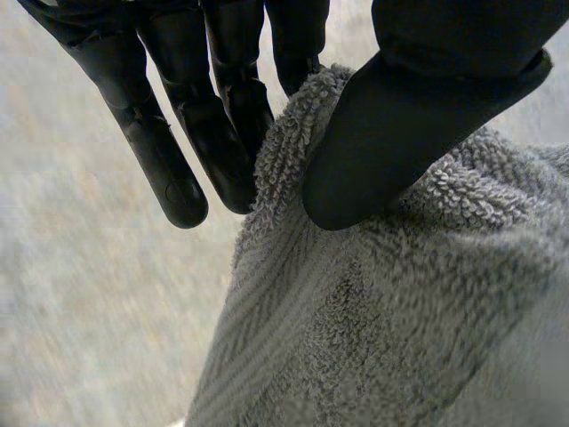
Input: Is point (x=25, y=272) out past 0.3 meters from the camera? Yes or no?
Output: Yes.
Input: Are the camera and point (x=23, y=97) separated by more than 0.4 meters? Yes or no?
Output: Yes.
Input: For this image, is point (x=150, y=317) less than 1 meter away from the camera? Yes or no?
Output: Yes.
Input: How far are point (x=200, y=334) and point (x=92, y=173) from each other?
Output: About 0.343 meters.
Input: How far away from the viewer does point (x=227, y=229) sit?
Output: About 0.649 meters.
Input: What depth would a depth sensor at the camera report for point (x=92, y=173)?
Output: About 0.603 meters.
